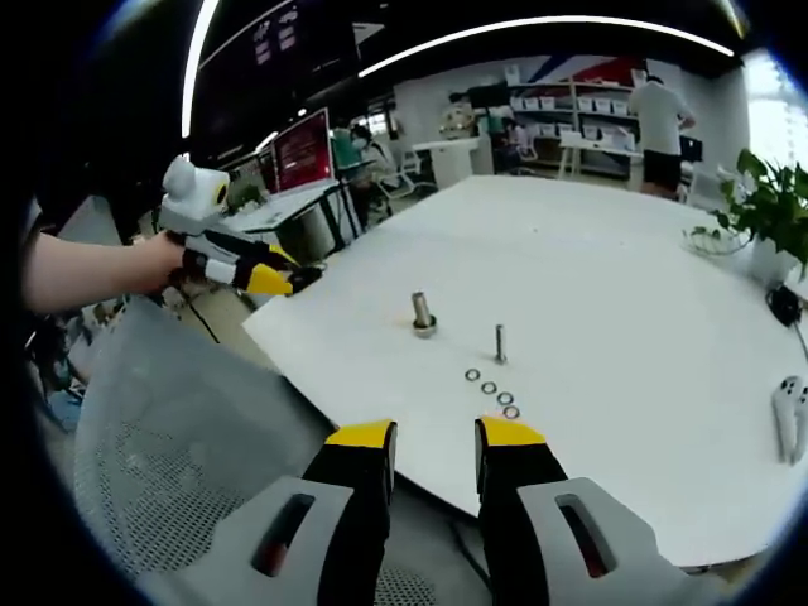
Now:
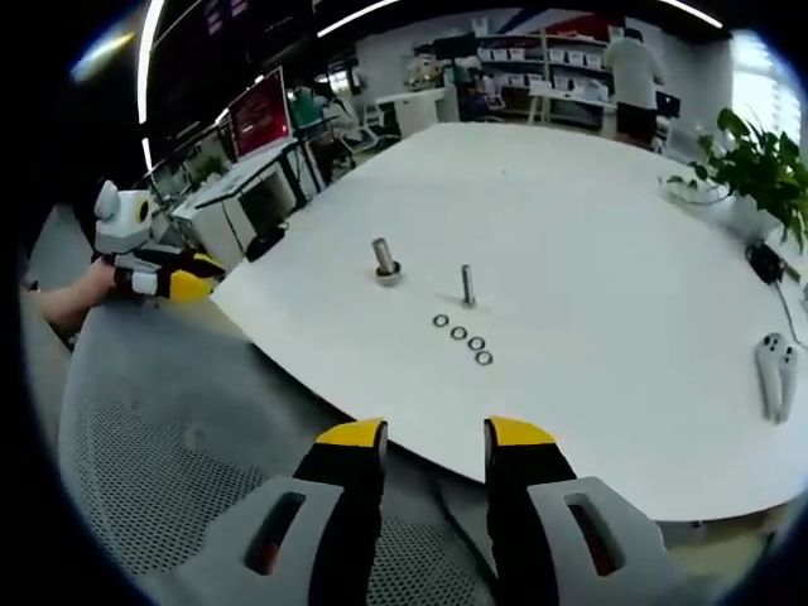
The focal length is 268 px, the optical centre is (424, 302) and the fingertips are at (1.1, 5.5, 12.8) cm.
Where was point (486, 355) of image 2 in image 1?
[513, 409]
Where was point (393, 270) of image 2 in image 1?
[429, 324]
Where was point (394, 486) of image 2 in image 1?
[412, 526]
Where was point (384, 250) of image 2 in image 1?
[422, 304]
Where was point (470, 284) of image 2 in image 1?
[502, 342]
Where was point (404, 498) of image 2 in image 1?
[422, 538]
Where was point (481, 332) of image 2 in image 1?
[510, 388]
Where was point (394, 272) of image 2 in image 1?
[430, 325]
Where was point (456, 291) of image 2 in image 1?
[489, 347]
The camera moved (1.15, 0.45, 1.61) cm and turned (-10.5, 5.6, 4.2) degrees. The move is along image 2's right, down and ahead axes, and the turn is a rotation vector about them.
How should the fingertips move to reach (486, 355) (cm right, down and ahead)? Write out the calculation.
In image 1: (513, 409)
Lens distortion: small
Corrected for the turn = (513, 409) rotated by (10.5, -5.6, -4.2) degrees = (486, 348)
Disparity in y = 348 - 355 = -7 px, too small to triangulate
Depth ~ 27.6 cm
Right of the camera ~ 6.6 cm
Down from the camera ~ 5.6 cm
From the fingertips = (right, down, depth) - fingertips = (6.6, 5.6, 27.6) - (1.1, 5.5, 12.8) = (5.5, 0.1, 14.8) cm
Would closing now pinch that exact spot? no
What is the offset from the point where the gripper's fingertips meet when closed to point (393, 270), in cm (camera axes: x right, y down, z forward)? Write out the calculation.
In image 1: (429, 324)
Lens distortion: small
Corrected for the turn = (429, 324) rotated by (10.5, -5.6, -4.2) degrees = (402, 275)
Disparity in x = 402 - 393 = 9 px, too small to triangulate
Depth ~ 36.6 cm
Right of the camera = (x - centre x) * depth / focal length = (393 - 424) * 36.6 / 268 = -4.2 cm
Down from the camera = (y - centre y) * depth / focal length = (270 - 302) * 36.6 / 268 = -4.4 cm
From the fingertips = (right, down, depth) - fingertips = (-4.2, -4.4, 36.6) - (1.1, 5.5, 12.8) = (-5.3, -9.9, 23.8) cm
Would closing now pinch that exact spot? no
